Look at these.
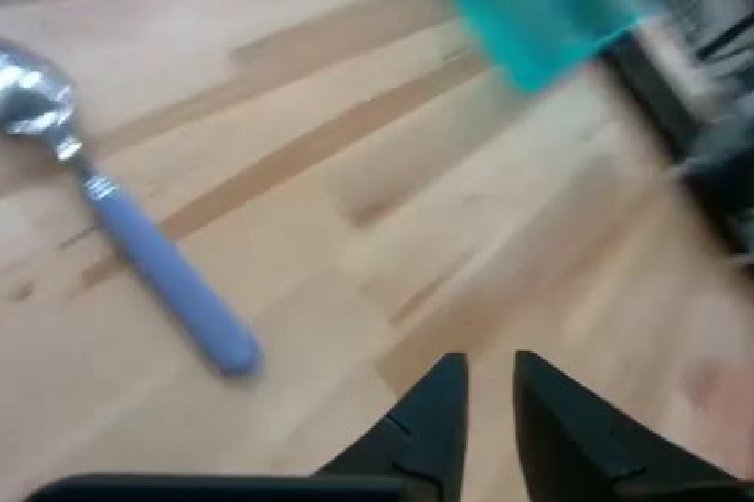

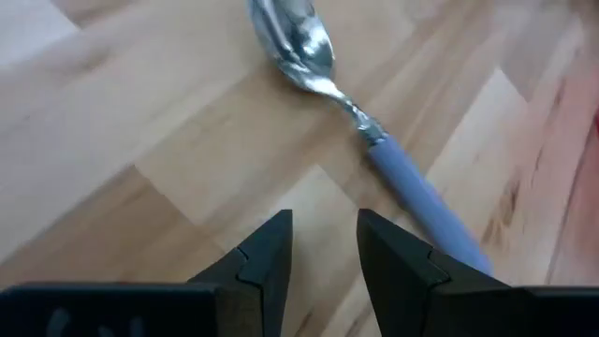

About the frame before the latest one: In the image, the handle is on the left.
